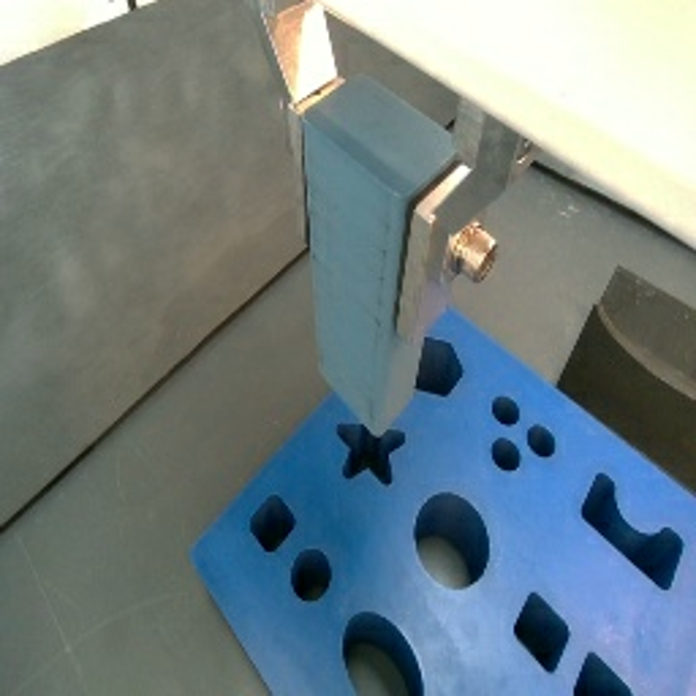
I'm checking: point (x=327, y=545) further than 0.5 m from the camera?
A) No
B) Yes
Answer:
A) No
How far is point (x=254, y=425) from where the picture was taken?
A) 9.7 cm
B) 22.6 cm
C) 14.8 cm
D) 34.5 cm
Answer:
D) 34.5 cm
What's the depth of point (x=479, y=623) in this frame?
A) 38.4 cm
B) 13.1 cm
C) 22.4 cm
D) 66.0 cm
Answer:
C) 22.4 cm
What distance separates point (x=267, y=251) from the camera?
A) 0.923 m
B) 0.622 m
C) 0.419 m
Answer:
C) 0.419 m
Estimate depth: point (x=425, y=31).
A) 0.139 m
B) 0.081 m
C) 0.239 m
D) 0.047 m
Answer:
B) 0.081 m
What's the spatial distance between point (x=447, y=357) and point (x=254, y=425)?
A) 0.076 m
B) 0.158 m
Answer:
B) 0.158 m
